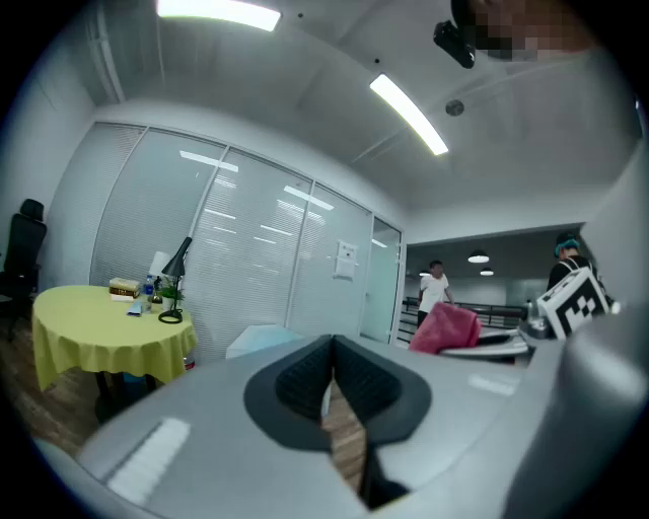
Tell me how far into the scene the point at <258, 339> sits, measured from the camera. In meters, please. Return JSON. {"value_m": 1.20}
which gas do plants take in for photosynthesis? carbon dioxide
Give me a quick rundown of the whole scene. It's a fisheye view of an indoor office-like space with white walls, strip lights and a row of glass partitions with blinds. A round cloth-covered table with a lamp and small items stands on the left, and a couple of people are in the background on the right. A black gripper with two ridged fingers fills the lower middle.
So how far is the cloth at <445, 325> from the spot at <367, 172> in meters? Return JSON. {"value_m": 2.94}
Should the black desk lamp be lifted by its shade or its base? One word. Base
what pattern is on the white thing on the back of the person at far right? black checkered squares
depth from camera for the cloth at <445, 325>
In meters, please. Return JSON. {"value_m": 0.15}
